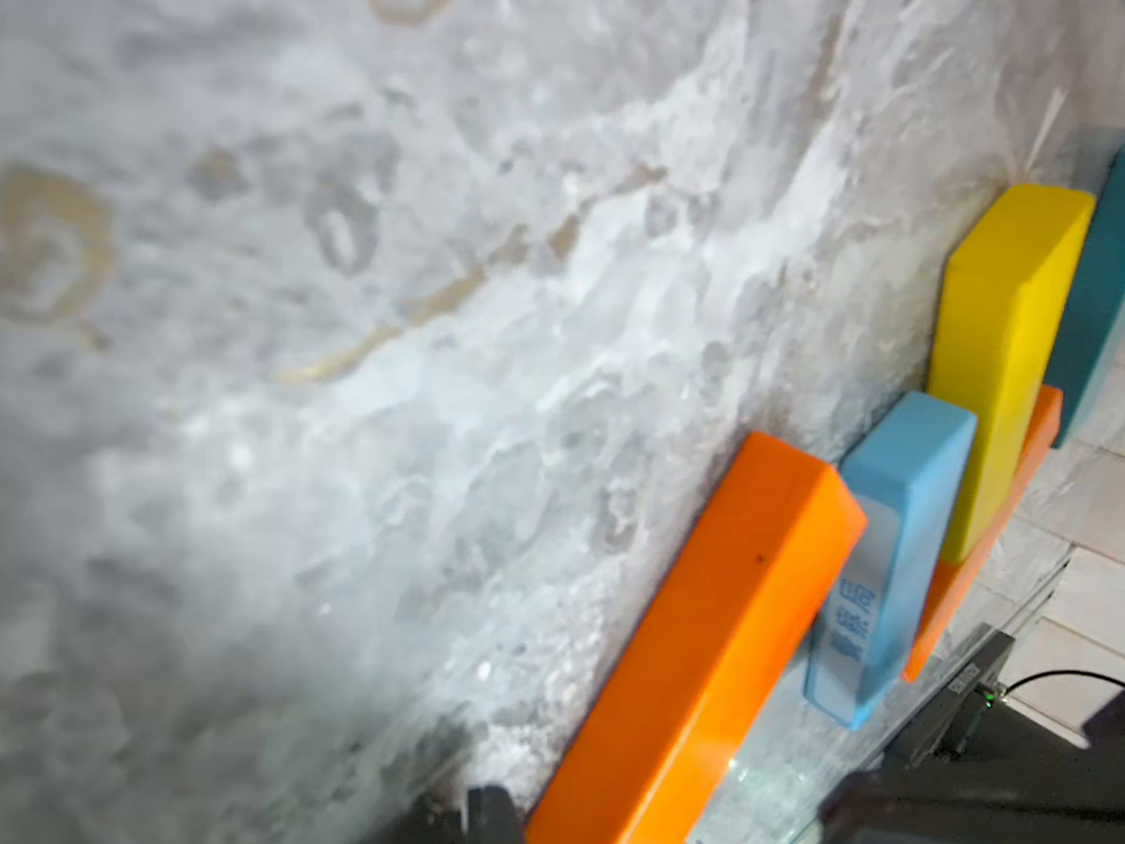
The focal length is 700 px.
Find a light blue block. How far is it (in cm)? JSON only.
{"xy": [891, 552], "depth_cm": 14.5}
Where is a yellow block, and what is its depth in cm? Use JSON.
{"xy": [1006, 356], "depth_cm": 14.2}
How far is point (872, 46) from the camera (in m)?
0.094
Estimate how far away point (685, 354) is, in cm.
9.3
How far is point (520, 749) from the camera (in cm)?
10.3
